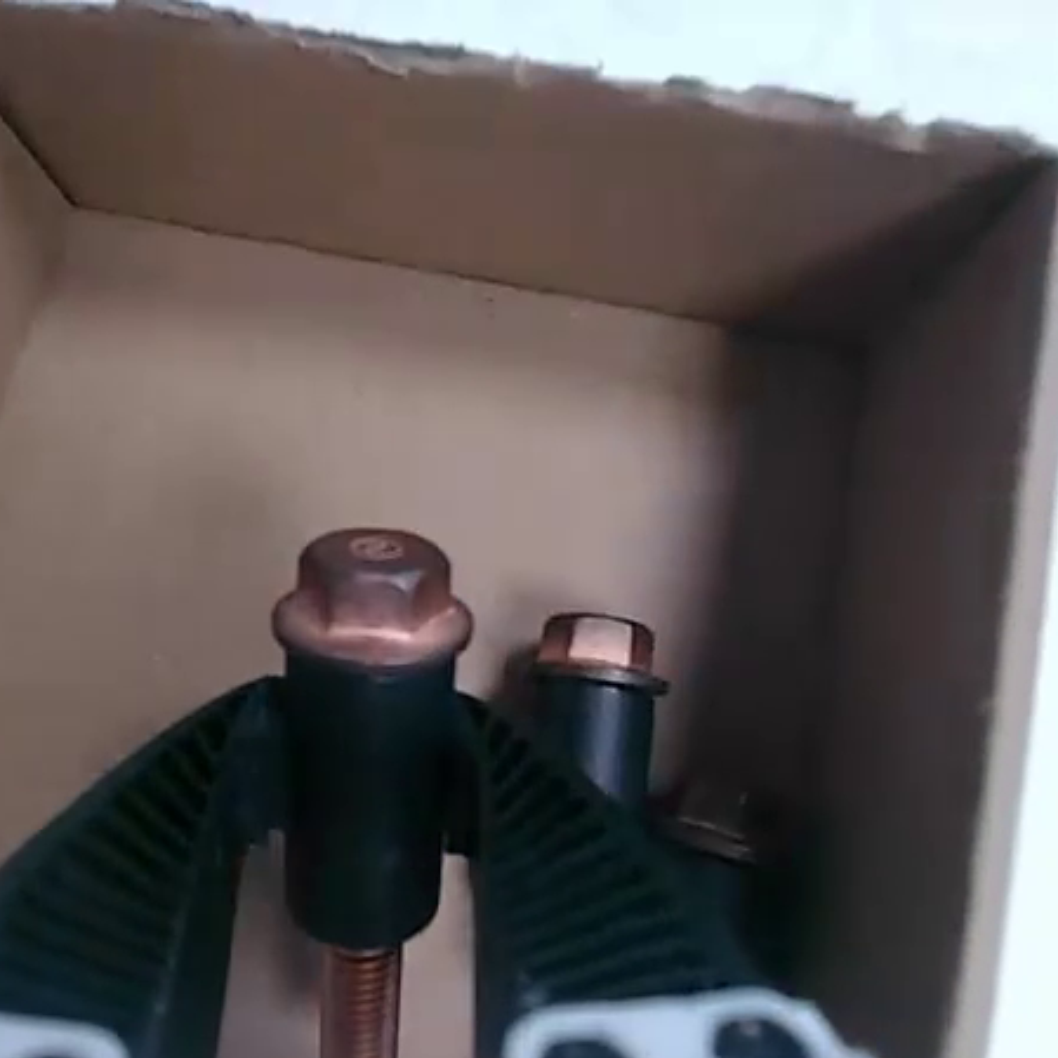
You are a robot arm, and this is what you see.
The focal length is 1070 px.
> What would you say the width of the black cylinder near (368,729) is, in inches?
0.7 inches
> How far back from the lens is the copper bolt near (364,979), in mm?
133 millimetres
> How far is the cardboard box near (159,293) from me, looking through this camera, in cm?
20.1 centimetres
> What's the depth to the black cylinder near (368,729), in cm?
11.9 centimetres
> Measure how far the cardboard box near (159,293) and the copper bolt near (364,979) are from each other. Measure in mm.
129 millimetres
